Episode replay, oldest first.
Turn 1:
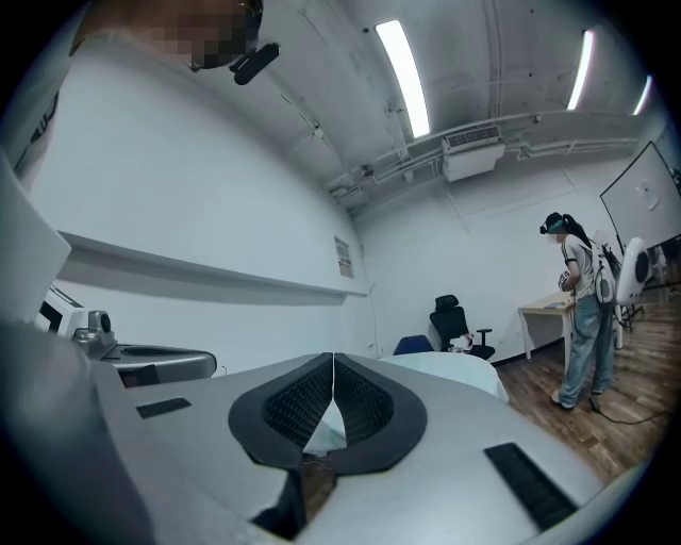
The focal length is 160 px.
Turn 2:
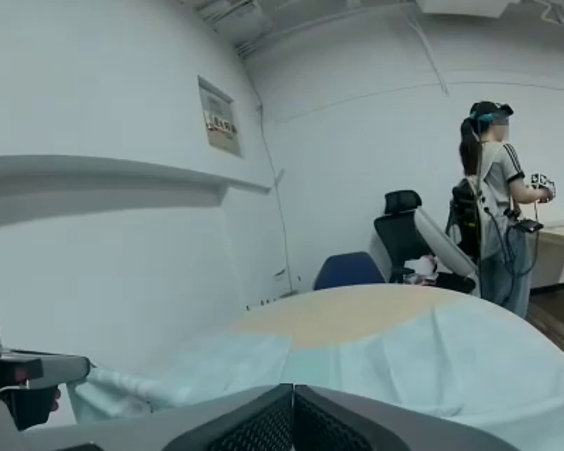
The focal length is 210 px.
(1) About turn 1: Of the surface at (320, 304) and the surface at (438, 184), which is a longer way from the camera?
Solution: The surface at (438, 184).
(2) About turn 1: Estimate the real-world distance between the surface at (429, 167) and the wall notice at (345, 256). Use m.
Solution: 2.04 m.
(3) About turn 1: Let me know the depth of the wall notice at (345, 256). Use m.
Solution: 2.17 m.
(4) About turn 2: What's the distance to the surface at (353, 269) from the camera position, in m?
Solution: 1.17 m.
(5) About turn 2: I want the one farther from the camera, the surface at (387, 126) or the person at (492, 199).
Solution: The surface at (387, 126).
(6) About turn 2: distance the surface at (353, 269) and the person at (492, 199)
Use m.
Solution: 0.81 m.
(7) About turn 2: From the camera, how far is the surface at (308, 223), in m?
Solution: 2.00 m.
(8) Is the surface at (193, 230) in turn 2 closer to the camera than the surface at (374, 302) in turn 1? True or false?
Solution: True.
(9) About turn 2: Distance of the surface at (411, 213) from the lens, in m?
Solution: 1.61 m.
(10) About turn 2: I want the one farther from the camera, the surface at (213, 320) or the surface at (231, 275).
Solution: The surface at (231, 275).
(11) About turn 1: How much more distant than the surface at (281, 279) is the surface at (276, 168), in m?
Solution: 0.23 m.
